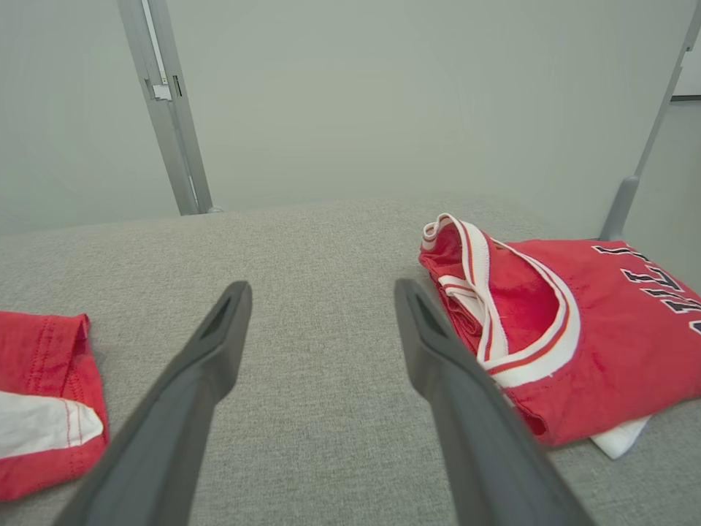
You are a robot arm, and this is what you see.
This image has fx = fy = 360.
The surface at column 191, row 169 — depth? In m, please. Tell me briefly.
The depth is 0.701m.
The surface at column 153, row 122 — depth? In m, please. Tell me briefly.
The depth is 0.635m.
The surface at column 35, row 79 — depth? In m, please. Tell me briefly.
The depth is 0.556m.
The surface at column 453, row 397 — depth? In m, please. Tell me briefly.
The depth is 0.073m.
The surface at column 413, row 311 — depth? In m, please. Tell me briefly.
The depth is 0.092m.
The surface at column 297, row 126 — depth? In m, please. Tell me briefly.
The depth is 0.697m.
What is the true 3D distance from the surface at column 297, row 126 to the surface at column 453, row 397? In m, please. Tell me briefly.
I'd say 0.701m.
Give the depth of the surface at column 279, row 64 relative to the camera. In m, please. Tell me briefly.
Somewhere near 0.634m.
